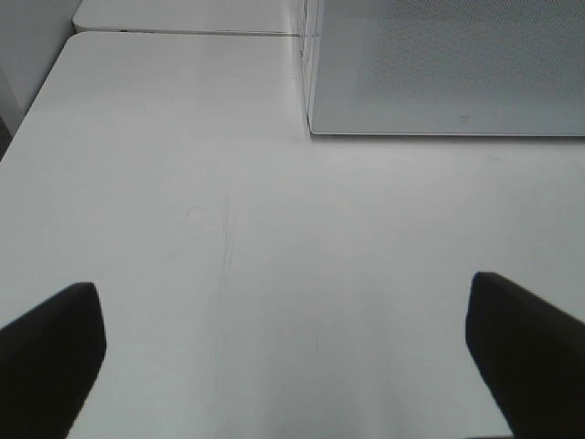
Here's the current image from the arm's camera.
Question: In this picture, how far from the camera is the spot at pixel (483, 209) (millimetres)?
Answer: The camera is 475 millimetres from the spot at pixel (483, 209).

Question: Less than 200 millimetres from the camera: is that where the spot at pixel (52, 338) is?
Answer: Yes.

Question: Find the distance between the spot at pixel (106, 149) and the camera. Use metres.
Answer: Estimated at 0.521 metres.

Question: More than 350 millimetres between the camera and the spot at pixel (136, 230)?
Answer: Yes.

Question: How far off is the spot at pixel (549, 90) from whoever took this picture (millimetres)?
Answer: Its depth is about 498 millimetres.

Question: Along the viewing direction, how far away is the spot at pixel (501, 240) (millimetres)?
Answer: About 448 millimetres.

